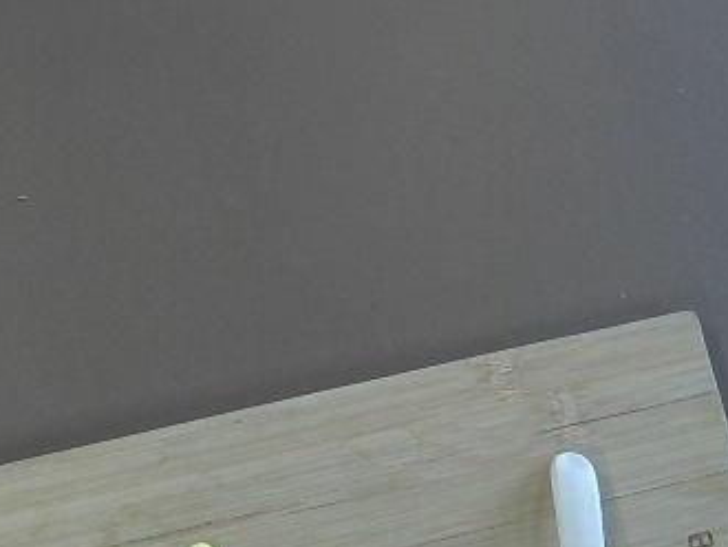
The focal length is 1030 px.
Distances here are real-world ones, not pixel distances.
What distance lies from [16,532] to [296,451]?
107 mm

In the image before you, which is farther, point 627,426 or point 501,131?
point 501,131

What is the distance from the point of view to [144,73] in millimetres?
426

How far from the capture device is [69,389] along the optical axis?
40.5 centimetres

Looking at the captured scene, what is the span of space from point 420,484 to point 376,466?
1.8 centimetres

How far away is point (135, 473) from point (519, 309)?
0.165m

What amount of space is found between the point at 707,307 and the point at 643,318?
0.028 metres

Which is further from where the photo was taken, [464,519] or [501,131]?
[501,131]

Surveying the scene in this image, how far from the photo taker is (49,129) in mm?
419

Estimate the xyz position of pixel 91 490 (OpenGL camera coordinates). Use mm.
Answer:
(-102, -81, -387)

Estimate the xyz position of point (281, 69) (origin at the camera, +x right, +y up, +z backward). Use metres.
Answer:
(-0.035, 0.087, -0.431)

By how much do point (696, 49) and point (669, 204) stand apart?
71mm

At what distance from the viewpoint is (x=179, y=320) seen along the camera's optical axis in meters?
0.412

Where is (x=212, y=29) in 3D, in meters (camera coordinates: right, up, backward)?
(-0.064, 0.104, -0.431)

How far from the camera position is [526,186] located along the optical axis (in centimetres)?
43.2

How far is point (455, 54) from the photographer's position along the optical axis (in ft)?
1.438

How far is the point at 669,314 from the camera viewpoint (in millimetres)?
417

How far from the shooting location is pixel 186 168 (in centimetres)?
42.1

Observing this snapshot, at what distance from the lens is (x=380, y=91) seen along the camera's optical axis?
433 mm

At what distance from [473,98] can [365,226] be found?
0.073m
